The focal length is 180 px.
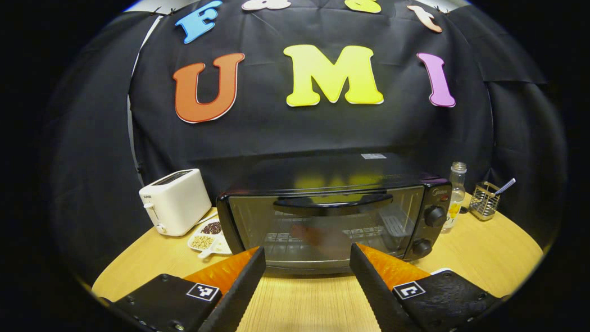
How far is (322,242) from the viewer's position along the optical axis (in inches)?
8.83

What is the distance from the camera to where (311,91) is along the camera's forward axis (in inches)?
20.12

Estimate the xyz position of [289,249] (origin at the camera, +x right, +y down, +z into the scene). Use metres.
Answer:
(-0.010, 0.134, 0.231)

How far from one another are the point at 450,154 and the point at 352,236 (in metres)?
0.62

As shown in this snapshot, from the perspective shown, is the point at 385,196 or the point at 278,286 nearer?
the point at 385,196

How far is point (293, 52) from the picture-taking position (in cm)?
49.7

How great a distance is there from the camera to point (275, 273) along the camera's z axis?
24.6 centimetres

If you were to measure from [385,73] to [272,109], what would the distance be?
0.41m

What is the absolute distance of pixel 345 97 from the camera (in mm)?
508

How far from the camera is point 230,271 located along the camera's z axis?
0.10m

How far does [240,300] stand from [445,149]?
0.76m

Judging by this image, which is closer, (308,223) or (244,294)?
(244,294)

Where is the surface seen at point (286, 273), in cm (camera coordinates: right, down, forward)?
(-1.7, 19.7, 24.4)

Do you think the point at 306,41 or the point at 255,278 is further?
the point at 306,41

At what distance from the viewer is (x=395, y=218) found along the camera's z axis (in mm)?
198

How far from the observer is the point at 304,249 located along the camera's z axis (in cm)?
23.0

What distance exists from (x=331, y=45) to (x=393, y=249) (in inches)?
27.02

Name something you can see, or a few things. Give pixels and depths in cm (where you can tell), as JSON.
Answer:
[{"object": "electric oven", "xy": [336, 226], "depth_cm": 21.4}, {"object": "glass bottle", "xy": [455, 195]}, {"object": "pale wooden table", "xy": [299, 310]}, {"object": "white toaster", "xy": [175, 201], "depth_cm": 36.3}]
